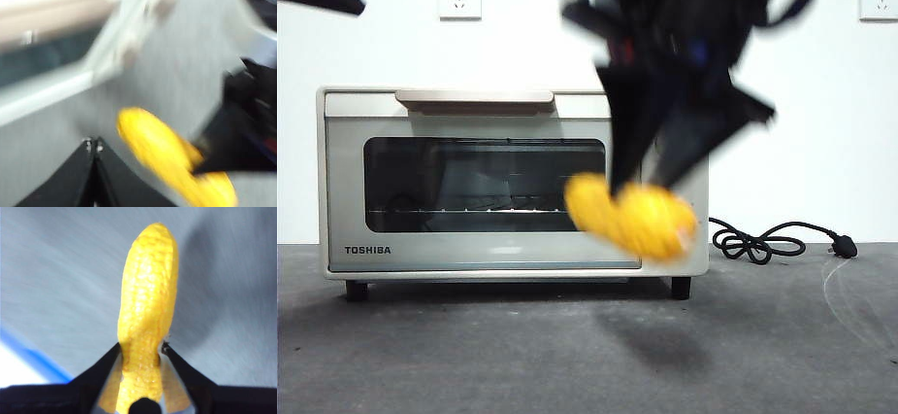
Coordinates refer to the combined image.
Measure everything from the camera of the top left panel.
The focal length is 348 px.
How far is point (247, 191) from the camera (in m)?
0.47
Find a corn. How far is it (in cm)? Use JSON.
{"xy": [165, 151], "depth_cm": 28.5}
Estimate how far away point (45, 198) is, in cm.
8.5
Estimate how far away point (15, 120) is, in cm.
39.6
